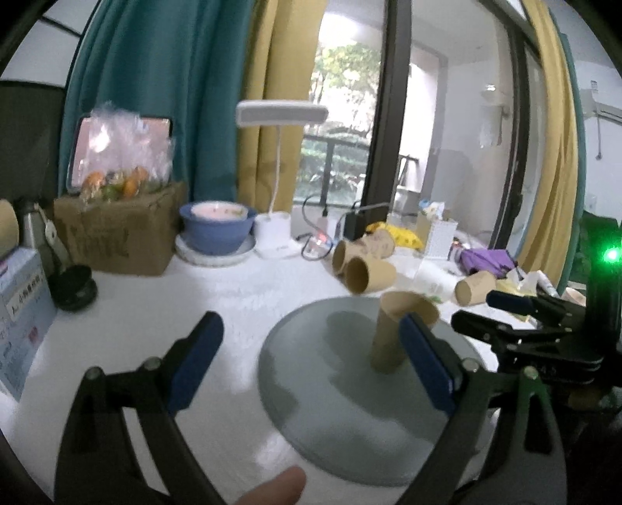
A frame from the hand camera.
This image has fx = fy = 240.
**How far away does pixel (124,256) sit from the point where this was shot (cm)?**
approx. 32 cm

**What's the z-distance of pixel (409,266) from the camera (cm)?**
approx. 57 cm

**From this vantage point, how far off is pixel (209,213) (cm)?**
approx. 49 cm

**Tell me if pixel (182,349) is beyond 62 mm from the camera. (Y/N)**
Y

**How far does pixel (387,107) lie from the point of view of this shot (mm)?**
approx. 574 mm

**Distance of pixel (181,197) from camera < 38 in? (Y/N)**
Y

